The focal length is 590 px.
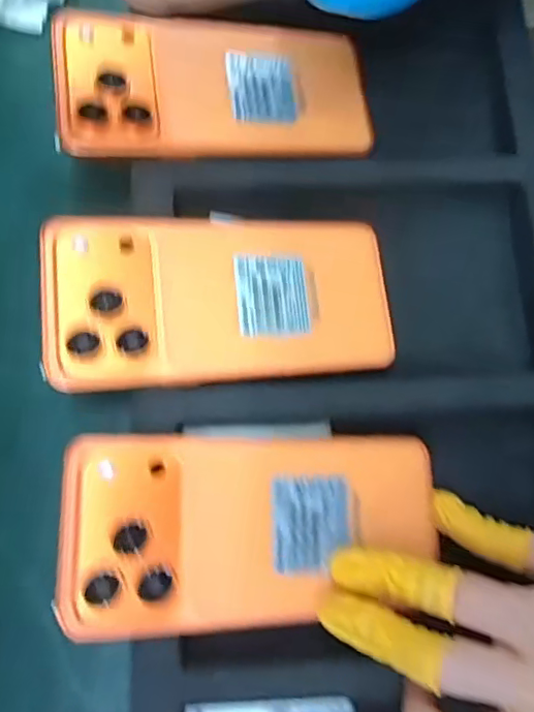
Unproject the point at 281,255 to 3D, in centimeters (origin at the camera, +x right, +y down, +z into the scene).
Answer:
(0.7, -5.0, 29.1)

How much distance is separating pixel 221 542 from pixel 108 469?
0.186ft

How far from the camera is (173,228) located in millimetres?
276

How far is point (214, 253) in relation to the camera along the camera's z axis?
10.98 inches

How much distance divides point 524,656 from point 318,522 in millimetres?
92

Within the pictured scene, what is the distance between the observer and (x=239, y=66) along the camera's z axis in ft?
1.002

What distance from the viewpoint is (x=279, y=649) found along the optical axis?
251 millimetres

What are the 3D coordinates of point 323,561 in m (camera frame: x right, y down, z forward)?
(0.025, 0.089, 0.259)

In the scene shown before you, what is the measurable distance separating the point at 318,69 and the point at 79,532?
26.4cm

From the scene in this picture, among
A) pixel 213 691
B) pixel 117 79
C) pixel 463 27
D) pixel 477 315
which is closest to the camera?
pixel 213 691

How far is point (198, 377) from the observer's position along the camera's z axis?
26.4cm

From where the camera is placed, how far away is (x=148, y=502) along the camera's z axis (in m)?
0.249

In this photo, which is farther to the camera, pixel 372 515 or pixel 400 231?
pixel 400 231

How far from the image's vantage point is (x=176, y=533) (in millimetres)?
249

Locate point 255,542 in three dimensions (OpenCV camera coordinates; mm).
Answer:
(-5, 80, 258)

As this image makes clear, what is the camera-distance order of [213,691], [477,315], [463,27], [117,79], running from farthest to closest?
[463,27]
[477,315]
[117,79]
[213,691]

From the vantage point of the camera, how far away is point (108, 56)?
0.287 meters

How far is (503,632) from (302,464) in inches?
3.96

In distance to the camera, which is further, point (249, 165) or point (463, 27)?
point (463, 27)

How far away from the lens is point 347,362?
0.284 meters

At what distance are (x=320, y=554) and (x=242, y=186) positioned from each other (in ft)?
0.597

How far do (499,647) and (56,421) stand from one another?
0.721 feet

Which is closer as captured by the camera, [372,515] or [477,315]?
[372,515]
